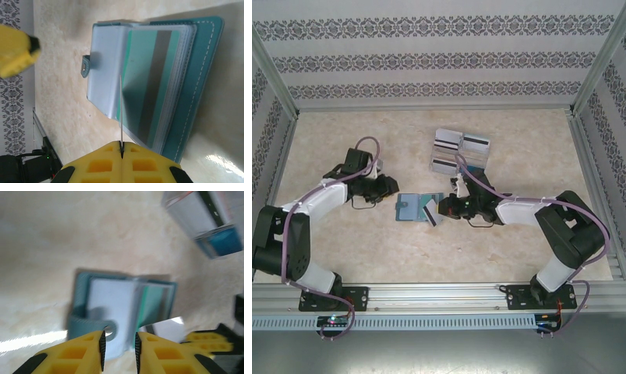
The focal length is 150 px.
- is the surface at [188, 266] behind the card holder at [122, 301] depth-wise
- yes
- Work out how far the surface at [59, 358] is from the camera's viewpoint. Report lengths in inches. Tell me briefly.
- Close to 2.4 in.
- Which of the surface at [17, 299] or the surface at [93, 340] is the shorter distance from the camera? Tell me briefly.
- Closer: the surface at [93, 340]
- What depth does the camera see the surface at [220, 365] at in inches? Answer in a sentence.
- The camera is 7.0 in from the surface at [220, 365].
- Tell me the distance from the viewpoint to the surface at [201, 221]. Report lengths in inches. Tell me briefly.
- About 8.4 in.
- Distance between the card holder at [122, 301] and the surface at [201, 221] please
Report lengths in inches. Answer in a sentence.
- They're about 6.5 in apart.
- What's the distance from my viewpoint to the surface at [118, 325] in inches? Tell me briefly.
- 7.0 in or so.
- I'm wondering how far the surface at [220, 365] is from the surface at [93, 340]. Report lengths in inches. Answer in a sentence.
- My estimate is 7.1 in.
